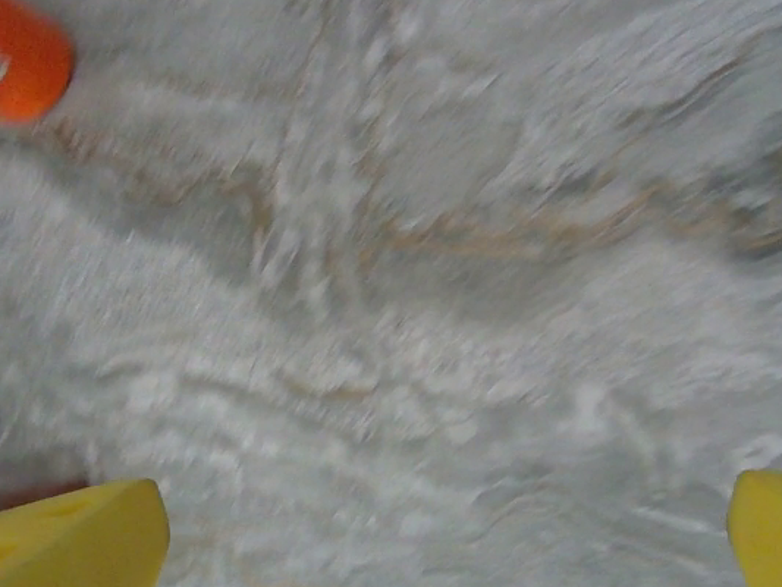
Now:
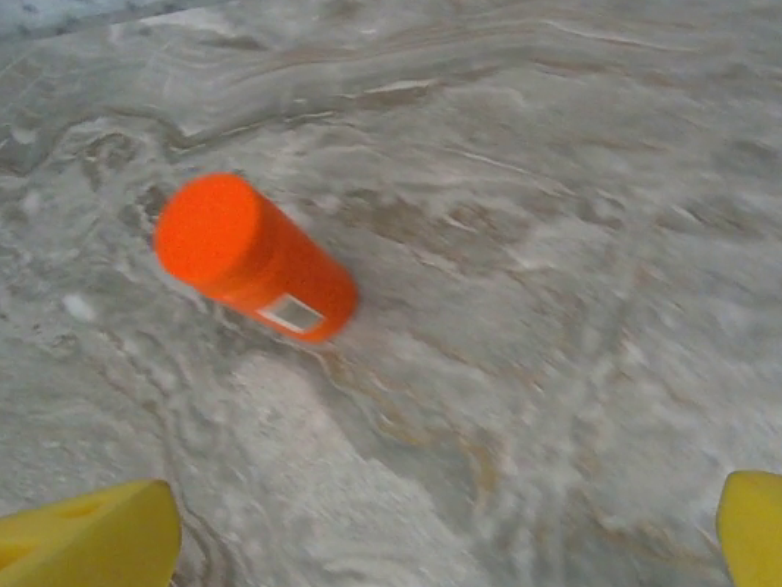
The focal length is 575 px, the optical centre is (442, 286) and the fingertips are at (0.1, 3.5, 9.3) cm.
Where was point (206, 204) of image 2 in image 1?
out of view
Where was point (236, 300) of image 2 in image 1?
out of view
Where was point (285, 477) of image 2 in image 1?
[30, 287]
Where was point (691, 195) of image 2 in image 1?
out of view
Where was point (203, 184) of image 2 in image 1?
out of view
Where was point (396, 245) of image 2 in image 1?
out of view
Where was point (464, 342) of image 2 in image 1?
[209, 71]
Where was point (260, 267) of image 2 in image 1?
out of view
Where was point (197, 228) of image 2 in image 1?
out of view
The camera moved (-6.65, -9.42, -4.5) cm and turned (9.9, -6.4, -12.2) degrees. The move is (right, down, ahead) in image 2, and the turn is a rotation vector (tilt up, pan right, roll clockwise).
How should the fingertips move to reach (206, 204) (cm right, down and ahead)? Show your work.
Match in image 1: out of view, so can't triangulate
Depth ≈ 24.5 cm
Right of the camera = (x - centre x) × depth / focal length = (206 - 442) × 24.5 / 575 = -10.1 cm
Down from the camera = (y - centre y) × depth / focal length = (204 - 286) × 24.5 / 575 = -3.5 cm
Offset = (right, down, depth) - fingertips = (-10.1, -3.5, 24.5) - (0.1, 3.5, 9.3) = (-10.2, -7.0, 15.2) cm
Between the fingers? no
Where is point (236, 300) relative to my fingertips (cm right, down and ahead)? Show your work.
Match in image 1: out of view, so can't triangulate
Depth ≈ 25.6 cm
Right of the camera = (x - centre x) × depth / focal length = (236 - 442) × 25.6 / 575 = -9.2 cm
Down from the camera = (y - centre y) × depth / focal length = (300 - 286) × 25.6 / 575 = 0.6 cm
Offset = (right, down, depth) - fingertips = (-9.2, 0.6, 25.6) - (0.1, 3.5, 9.3) = (-9.3, -2.9, 16.3) cm
Between the fingers? no
